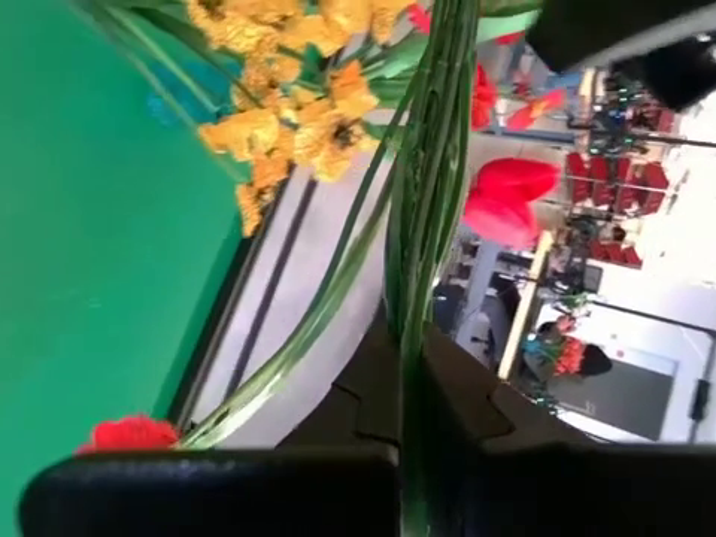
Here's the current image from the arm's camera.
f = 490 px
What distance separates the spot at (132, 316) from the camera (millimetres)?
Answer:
The depth is 446 millimetres.
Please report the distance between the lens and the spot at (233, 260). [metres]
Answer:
Roughly 0.550 metres.
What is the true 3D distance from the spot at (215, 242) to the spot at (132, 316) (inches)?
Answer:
They're about 4.6 inches apart.
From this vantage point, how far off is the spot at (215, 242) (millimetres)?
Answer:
Depth: 517 millimetres.
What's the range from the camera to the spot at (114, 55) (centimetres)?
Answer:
The spot at (114, 55) sits about 37.0 centimetres away.
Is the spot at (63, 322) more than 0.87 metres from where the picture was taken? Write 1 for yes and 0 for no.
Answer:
0
